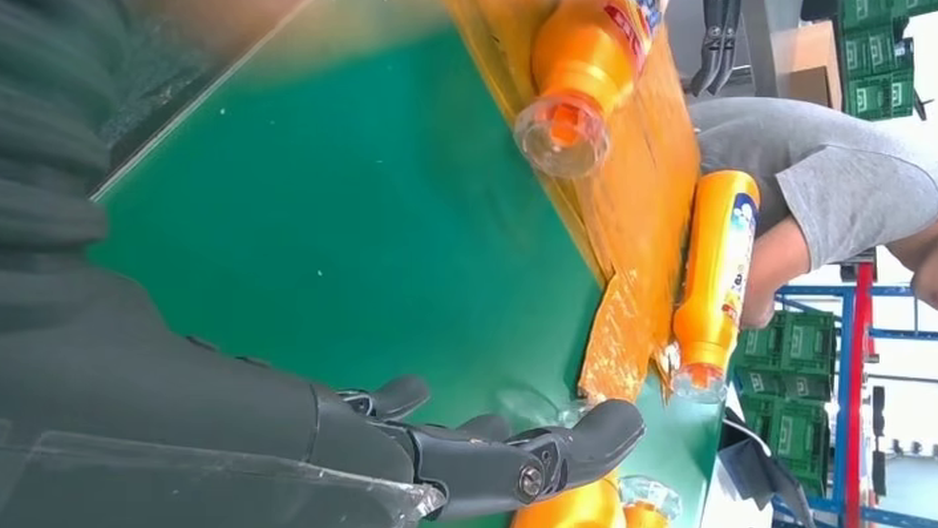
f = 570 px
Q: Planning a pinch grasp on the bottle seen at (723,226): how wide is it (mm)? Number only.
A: 64
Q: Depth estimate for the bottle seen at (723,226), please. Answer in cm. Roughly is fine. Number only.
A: 67
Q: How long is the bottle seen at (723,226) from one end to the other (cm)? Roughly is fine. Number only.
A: 28
